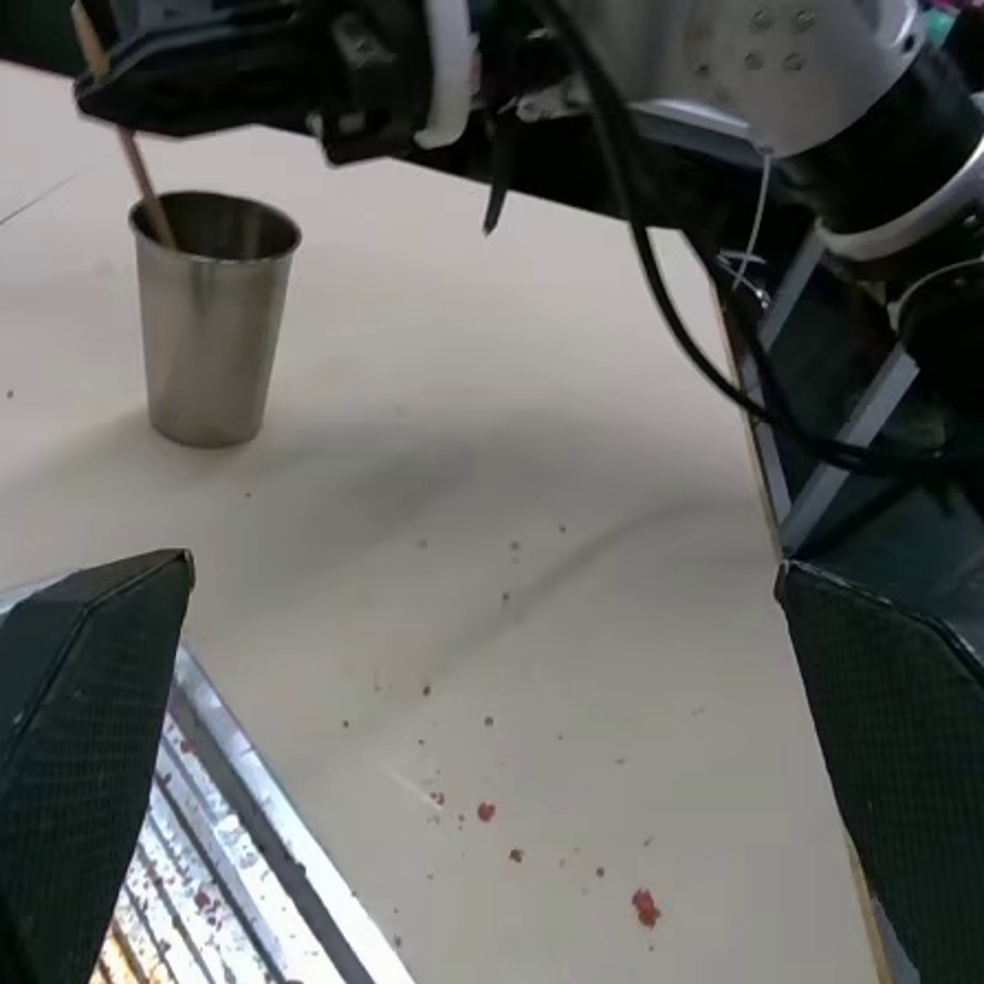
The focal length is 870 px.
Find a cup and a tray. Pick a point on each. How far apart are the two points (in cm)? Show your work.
Cup: pixel (210, 291), depth: about 30.3 cm
Tray: pixel (243, 947), depth: about 19.9 cm
Gap in the image plane: about 18.4 cm
Depth gap = 30.3 - 19.9 = 10.4 cm
Distance = sqrt(gap in the image plane^2 + depth gap^2) = sqrt(18.4^2 + 10.4^2) = 21.1 cm
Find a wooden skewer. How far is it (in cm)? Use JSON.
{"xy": [97, 56], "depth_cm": 23.9}
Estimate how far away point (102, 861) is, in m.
0.075
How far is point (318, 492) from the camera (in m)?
0.347
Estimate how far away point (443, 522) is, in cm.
34.7
